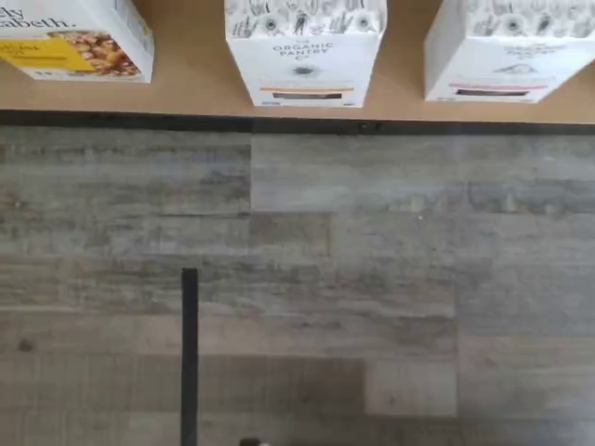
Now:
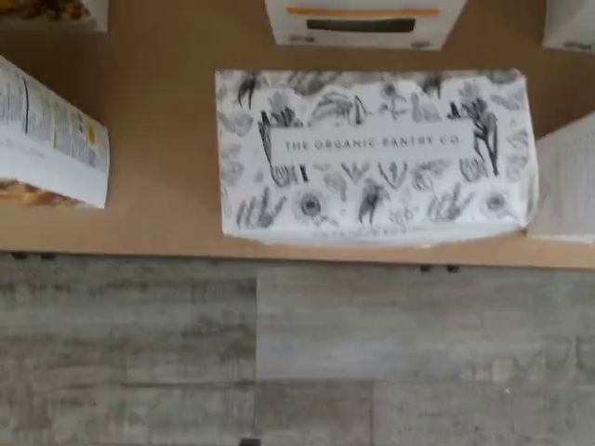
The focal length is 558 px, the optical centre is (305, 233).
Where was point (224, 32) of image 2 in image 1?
out of view
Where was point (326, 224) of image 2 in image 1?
[279, 34]
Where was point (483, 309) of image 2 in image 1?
[405, 164]
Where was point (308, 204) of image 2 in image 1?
[269, 24]
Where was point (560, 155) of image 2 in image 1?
[434, 35]
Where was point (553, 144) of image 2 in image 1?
[432, 30]
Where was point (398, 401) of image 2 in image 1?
[346, 226]
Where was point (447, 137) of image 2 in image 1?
out of view
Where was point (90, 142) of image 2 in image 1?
[144, 33]
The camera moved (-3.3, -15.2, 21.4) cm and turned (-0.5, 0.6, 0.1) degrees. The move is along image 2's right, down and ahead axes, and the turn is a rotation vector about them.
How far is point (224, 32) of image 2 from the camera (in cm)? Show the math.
In image 1: out of view, so can't triangulate
Depth ≈ 40.9 cm
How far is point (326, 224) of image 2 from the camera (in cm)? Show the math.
In image 1: (279, 34)
Lens distortion: small
With the camera's turn undone = (279, 34) rotated by (0.5, -0.6, -0.1) degrees = (273, 28)
Parallax in y = 28 - 224 = -196 px
Pixels from centre = 28 - 233 = -205 px
Depth = (focal length · move down - pixels from centre · move ahead) / parallax = (558 · (-15.2) - (-205) · 21.4) / (-196) = (-8481.6 - (-4387)) / (-196) = -4094.6 / (-196) = 20.9 cm
